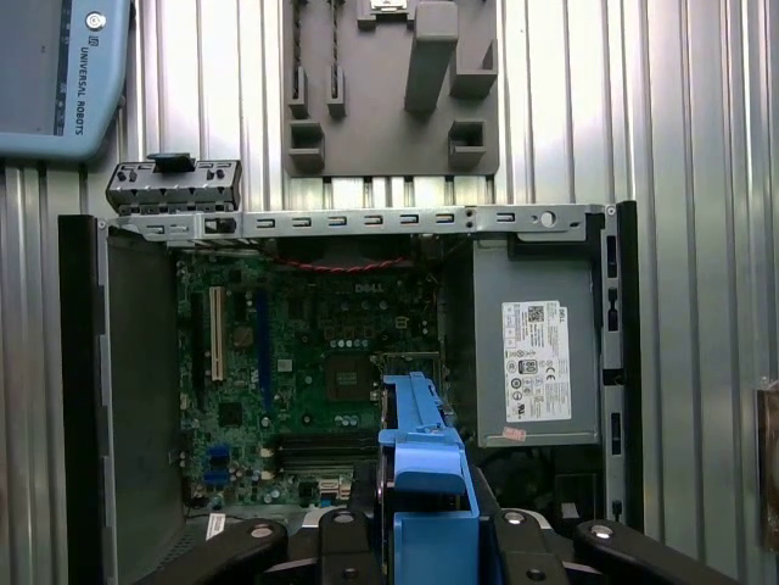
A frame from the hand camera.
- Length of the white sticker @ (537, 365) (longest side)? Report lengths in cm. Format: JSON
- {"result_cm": 7.7}
